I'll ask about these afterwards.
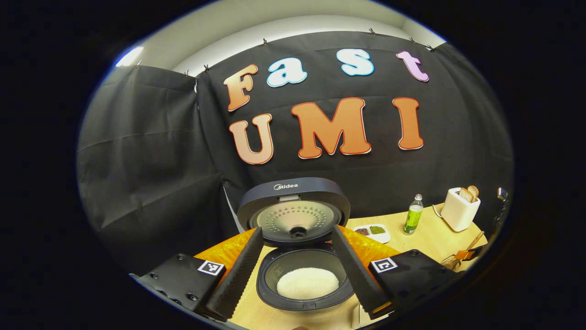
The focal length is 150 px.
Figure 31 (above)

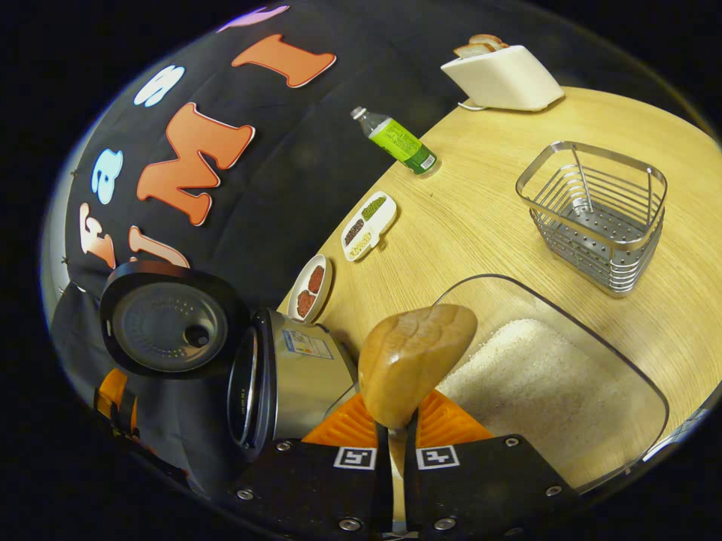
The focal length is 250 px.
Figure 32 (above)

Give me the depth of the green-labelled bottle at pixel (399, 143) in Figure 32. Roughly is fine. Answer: 35 centimeters
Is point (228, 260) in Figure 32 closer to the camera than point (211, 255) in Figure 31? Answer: no
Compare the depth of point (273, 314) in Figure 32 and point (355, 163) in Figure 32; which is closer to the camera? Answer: point (273, 314) in Figure 32
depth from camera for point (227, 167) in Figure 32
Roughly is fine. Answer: 52 centimeters
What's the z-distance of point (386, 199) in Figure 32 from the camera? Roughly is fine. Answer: 47 centimeters
